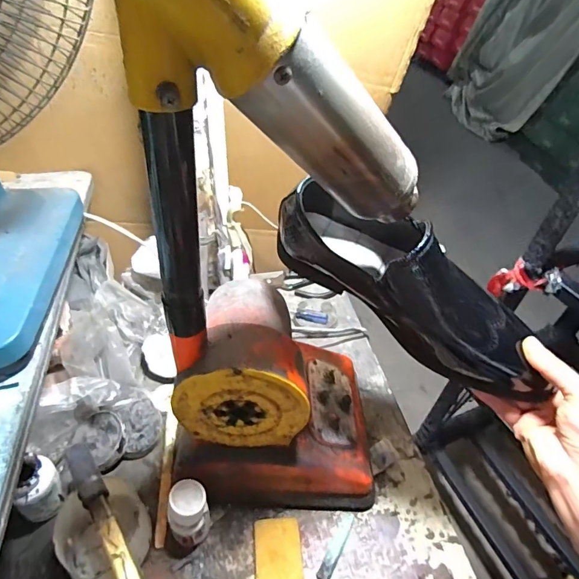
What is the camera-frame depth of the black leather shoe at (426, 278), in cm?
37.1
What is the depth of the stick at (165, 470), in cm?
50.0
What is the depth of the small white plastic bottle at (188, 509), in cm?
43.3
